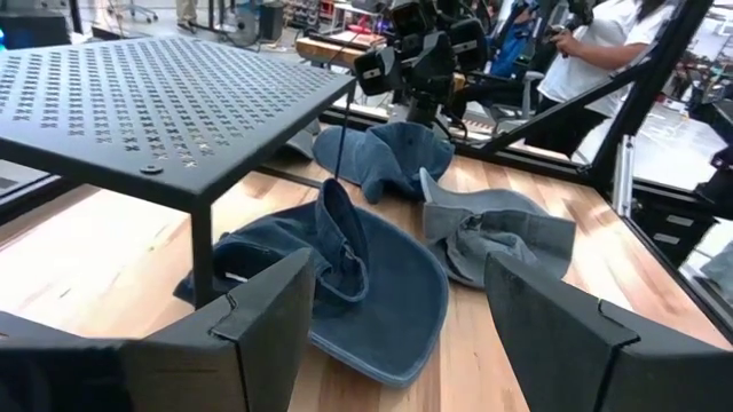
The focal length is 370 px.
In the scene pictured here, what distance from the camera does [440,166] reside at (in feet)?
1.910

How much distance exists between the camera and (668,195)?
2.404 feet

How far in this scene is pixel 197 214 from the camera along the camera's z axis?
0.567 feet

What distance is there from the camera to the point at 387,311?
1.067 feet

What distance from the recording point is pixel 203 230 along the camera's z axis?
18.4 cm

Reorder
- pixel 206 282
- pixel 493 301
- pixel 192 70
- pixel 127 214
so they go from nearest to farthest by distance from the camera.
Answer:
pixel 493 301 → pixel 206 282 → pixel 192 70 → pixel 127 214

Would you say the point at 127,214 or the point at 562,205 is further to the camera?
the point at 562,205

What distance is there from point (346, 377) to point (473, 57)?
44.4 centimetres

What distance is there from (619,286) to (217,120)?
0.495m

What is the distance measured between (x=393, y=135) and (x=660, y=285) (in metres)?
0.418

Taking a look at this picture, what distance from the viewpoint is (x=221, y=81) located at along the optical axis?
12.84 inches

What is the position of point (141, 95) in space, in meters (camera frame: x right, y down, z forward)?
(-0.163, -0.081, 0.263)

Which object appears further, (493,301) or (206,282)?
(206,282)

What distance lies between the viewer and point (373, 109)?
2.801ft

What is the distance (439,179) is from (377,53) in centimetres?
21.2

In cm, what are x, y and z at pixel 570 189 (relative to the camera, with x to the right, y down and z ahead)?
(39.7, -3.9, 72.5)

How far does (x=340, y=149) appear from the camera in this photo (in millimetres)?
556
